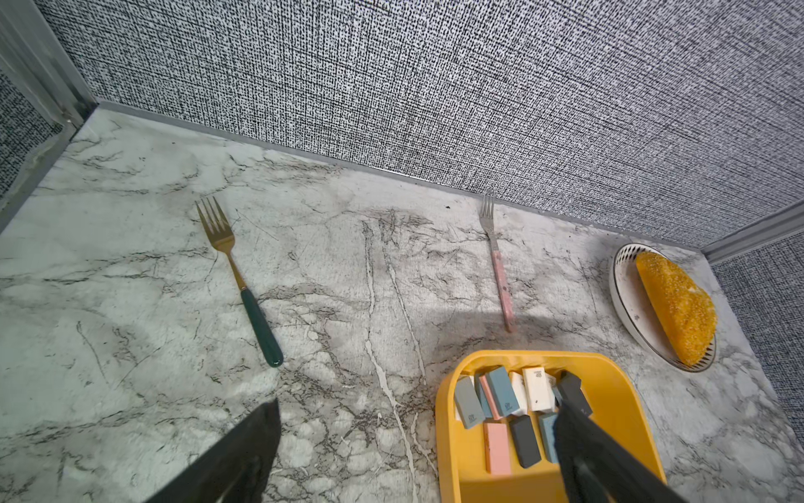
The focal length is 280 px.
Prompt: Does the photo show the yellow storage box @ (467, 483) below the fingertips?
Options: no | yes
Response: yes

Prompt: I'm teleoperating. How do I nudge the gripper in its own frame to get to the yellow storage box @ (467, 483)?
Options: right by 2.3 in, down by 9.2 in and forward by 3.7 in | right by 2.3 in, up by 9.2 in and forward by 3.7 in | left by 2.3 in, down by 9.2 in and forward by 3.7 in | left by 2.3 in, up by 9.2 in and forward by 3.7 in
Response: right by 2.3 in, down by 9.2 in and forward by 3.7 in

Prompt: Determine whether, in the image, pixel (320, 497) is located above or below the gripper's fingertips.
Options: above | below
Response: below

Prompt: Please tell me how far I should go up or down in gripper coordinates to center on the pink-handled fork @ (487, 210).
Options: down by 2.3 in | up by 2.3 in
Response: down by 2.3 in

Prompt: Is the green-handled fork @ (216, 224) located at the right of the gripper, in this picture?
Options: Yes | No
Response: No

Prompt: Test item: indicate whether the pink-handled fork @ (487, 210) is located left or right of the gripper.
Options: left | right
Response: right

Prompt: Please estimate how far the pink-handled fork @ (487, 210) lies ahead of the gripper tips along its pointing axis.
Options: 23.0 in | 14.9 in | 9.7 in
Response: 14.9 in

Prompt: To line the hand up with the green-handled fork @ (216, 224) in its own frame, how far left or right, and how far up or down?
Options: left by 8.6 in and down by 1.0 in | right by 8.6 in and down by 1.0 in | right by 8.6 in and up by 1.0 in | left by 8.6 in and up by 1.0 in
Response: left by 8.6 in and down by 1.0 in

